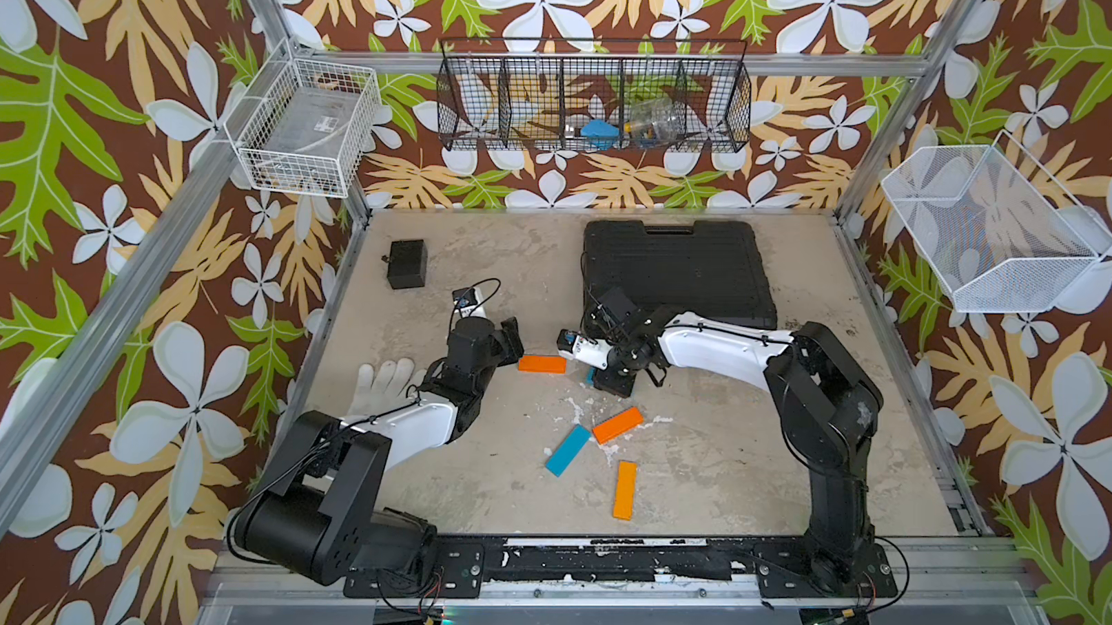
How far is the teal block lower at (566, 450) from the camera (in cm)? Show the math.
True size ≈ 9.2 cm
Edges: (550, 472), (583, 427)
Size in pixels = √((583 - 550)² + (472 - 427)²) = 56 px
Focal length ≈ 500 px
Distance = focal length · true size / size in pixels = 500 · 9.2 / 56 = 82.1 cm
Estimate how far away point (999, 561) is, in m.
0.807
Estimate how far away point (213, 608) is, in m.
0.725
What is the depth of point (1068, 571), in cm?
68.2
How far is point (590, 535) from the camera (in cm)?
80.2
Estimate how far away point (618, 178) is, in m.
1.194
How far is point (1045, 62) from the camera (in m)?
0.732
